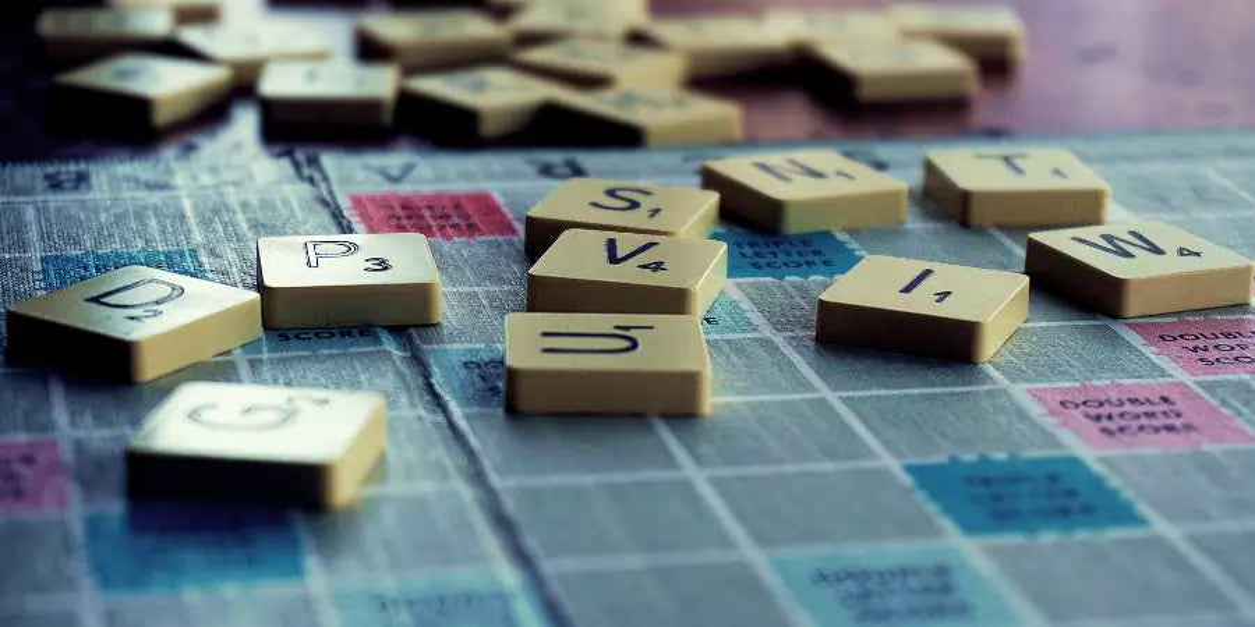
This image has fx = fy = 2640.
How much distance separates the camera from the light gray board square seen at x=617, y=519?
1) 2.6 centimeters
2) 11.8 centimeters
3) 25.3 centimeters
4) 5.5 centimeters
3)
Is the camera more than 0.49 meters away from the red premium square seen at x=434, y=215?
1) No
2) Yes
1)
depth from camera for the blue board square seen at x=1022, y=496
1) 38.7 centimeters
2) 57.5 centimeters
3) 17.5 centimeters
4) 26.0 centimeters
4)
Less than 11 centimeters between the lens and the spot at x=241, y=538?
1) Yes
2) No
2)
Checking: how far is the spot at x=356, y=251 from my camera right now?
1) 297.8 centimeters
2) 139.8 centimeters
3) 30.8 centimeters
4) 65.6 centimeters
3)
